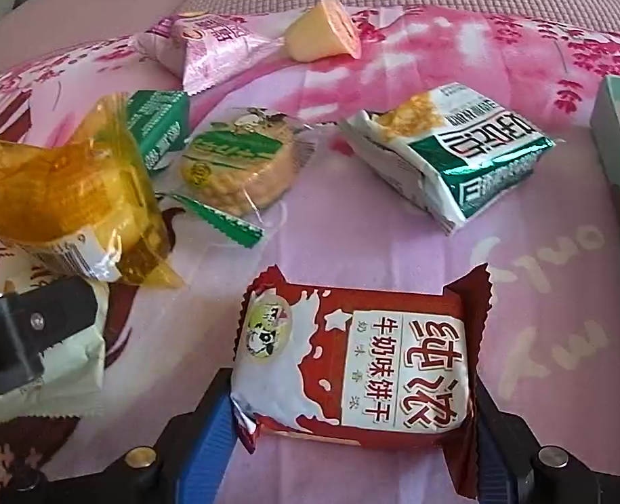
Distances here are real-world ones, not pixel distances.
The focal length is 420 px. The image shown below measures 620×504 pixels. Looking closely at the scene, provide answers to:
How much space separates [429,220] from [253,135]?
0.258 ft

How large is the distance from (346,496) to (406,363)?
4.3cm

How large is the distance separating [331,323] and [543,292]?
7.6cm

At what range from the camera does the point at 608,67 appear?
193mm

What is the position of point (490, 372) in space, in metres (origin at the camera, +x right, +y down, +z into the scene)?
(0.055, 0.037, 0.115)

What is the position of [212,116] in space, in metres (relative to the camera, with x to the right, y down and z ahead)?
(-0.054, -0.074, 0.215)

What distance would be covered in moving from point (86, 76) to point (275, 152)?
0.232 m

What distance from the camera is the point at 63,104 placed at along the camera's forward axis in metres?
0.256

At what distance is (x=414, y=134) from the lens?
14.2 centimetres

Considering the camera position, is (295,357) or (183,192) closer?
(295,357)

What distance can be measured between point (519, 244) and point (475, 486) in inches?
3.51

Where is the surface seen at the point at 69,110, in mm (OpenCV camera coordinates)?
(-171, -100, 248)

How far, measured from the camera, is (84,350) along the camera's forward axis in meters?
0.131

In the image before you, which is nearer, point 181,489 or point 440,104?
point 181,489

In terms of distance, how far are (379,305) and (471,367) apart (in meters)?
0.029

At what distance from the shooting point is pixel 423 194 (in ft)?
0.443

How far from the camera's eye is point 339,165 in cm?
17.4

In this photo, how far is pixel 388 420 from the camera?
0.301 feet

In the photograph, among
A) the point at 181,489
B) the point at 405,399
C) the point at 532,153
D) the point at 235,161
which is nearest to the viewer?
the point at 181,489

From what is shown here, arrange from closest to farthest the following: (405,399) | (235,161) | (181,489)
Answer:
1. (181,489)
2. (405,399)
3. (235,161)

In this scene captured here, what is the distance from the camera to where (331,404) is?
9.6 centimetres

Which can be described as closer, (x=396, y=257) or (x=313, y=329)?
(x=313, y=329)

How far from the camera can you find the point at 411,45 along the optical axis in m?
0.228
